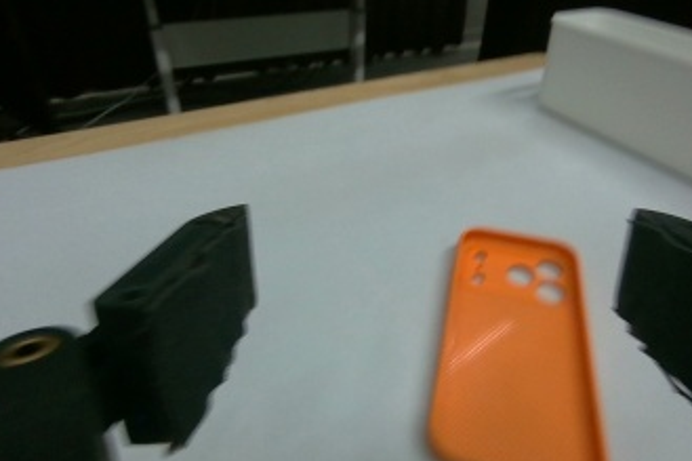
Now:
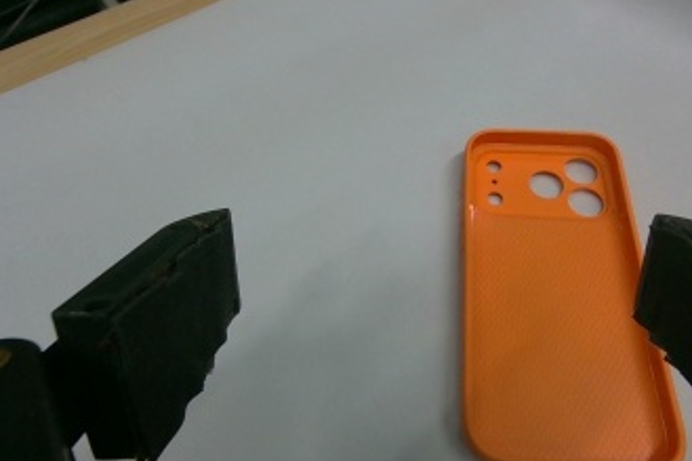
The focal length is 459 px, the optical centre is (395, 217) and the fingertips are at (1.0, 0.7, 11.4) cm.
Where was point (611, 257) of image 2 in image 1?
[565, 334]
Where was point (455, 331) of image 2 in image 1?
[432, 370]
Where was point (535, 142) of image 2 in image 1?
[516, 242]
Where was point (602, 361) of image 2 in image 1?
[549, 401]
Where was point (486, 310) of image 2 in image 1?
[459, 356]
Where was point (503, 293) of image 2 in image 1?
[475, 346]
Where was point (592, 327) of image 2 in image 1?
[543, 378]
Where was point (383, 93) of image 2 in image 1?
[399, 196]
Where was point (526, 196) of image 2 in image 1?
[503, 281]
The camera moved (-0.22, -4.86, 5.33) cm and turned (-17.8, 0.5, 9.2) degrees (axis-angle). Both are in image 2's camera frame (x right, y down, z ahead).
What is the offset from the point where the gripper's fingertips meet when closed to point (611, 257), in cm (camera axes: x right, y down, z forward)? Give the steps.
Same point in image 1: (565, 334)
Lens distortion: small
With the camera's turn undone = (565, 334) rotated by (17.8, -0.5, -9.2) degrees = (562, 162)
Parallax in y = 162 - 257 = -95 px
Pixels from centre = 162 - 217 = -55 px
Depth = (focal length * move down - pixels from centre * move ahead) / parallax = (459 * (-4.86) - (-55) * 5.33) / (-95) = (-2230.74 - (-293.15)) / (-95) = -1937.59 / (-95) = 20.4 cm
Right of the camera = (x - centre x) * depth / focal length = (611 - 395) * 20.4 / 459 = 9.6 cm
Down from the camera = (y - centre y) * depth / focal length = (257 - 217) * 20.4 / 459 = 1.8 cm
From the fingertips = (right, down, depth) - fingertips = (9.6, 1.8, 20.4) - (1.0, 0.7, 11.4) = (8.6, 1.1, 9.0) cm
Between the fingers? no
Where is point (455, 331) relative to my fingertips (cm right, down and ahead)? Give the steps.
Same point in image 1: (432, 370)
Lens distortion: small
With the camera's turn undone = (432, 370) rotated by (17.8, -0.5, -9.2) degrees = (438, 216)
Parallax in y = 216 - 331 = -115 px
Pixels from centre = 216 - 217 = -1 px
Depth = (focal length * move down - pixels from centre * move ahead) / parallax = (459 * (-4.86) - (-1) * 5.33) / (-115) = (-2230.74 - (-5.33)) / (-115) = -2225.41 / (-115) = 19.4 cm
Right of the camera = (x - centre x) * depth / focal length = (455 - 395) * 19.4 / 459 = 2.5 cm
Down from the camera = (y - centre y) * depth / focal length = (331 - 217) * 19.4 / 459 = 4.8 cm
From the fingertips = (right, down, depth) - fingertips = (2.5, 4.8, 19.4) - (1.0, 0.7, 11.4) = (1.5, 4.1, 8.0) cm
Between the fingers? no
